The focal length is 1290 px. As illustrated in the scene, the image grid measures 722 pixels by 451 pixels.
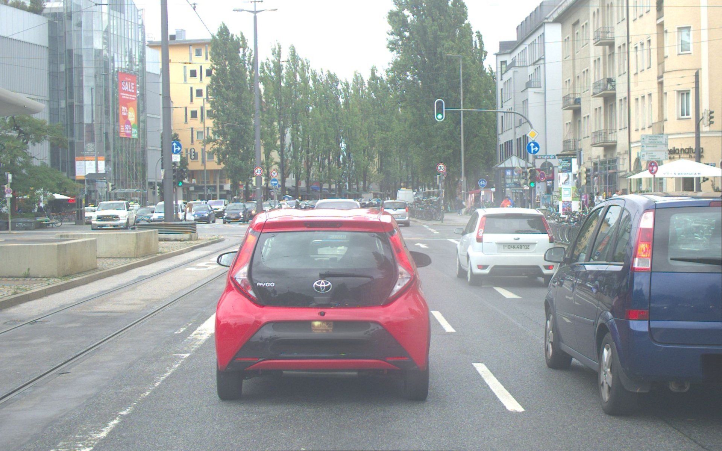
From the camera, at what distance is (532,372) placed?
11.7m

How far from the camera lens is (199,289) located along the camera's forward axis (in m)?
22.3

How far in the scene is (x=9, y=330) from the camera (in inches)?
601

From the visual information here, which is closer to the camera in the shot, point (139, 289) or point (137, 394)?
point (137, 394)

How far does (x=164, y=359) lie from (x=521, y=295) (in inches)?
389

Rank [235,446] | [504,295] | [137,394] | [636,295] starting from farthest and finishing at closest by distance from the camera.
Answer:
[504,295] > [137,394] > [636,295] > [235,446]

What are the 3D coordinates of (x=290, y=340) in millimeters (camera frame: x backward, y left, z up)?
(-8747, 462, -807)

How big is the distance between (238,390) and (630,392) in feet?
8.95

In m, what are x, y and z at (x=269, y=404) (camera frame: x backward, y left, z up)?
(-9.60, 0.67, -1.36)

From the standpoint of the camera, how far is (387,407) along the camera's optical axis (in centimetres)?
946

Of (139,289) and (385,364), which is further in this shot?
(139,289)

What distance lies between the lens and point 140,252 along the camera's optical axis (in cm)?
3275

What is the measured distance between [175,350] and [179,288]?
951 cm

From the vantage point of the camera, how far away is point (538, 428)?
8747 millimetres

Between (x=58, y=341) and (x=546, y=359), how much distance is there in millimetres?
5269

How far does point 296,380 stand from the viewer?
9299 millimetres

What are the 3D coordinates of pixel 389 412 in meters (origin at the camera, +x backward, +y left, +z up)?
(-9.19, -0.22, -1.36)

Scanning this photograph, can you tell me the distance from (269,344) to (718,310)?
304 centimetres

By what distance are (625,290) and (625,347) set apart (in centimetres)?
38

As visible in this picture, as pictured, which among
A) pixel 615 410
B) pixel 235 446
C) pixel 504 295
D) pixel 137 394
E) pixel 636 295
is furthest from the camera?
pixel 504 295

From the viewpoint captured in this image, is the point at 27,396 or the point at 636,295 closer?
the point at 636,295

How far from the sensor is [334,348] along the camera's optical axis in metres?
9.02

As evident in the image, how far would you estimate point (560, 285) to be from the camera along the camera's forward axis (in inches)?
920
